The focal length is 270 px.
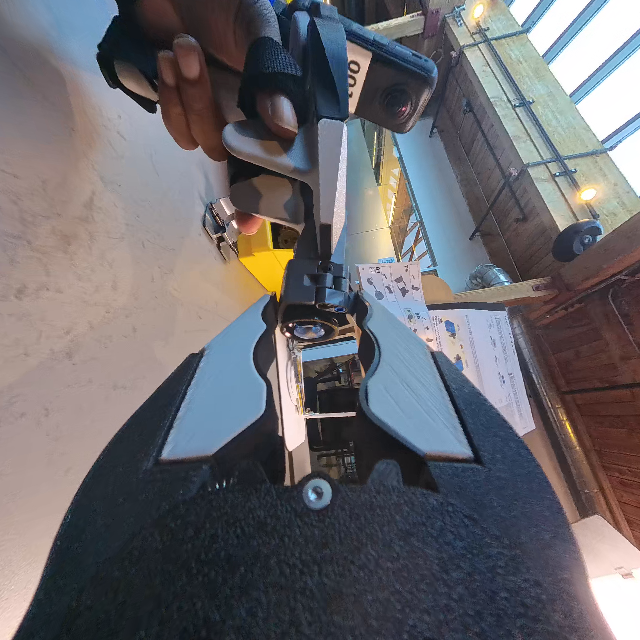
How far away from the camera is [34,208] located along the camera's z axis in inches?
4.69

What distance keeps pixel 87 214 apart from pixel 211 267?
0.14 m

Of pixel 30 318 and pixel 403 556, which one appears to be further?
pixel 30 318

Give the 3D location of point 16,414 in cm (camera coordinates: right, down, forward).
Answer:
(-11.3, 3.5, 10.0)

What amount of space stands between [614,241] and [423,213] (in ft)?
9.69

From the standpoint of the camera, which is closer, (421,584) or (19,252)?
(421,584)

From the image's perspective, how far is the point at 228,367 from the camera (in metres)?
0.09

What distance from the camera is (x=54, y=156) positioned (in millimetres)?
132

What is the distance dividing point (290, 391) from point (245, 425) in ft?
1.42

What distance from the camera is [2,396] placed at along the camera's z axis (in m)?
0.10

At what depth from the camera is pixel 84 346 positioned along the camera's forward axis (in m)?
0.13

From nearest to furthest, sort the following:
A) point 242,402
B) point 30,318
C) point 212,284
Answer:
1. point 242,402
2. point 30,318
3. point 212,284

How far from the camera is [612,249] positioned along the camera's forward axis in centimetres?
202.7

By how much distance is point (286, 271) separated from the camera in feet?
0.42

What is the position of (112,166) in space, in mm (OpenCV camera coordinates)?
(-130, -97, 169)

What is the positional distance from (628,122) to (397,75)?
186.76 inches

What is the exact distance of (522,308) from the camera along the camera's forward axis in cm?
311.0

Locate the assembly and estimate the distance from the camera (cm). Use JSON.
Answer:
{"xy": [308, 312], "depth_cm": 12.8}
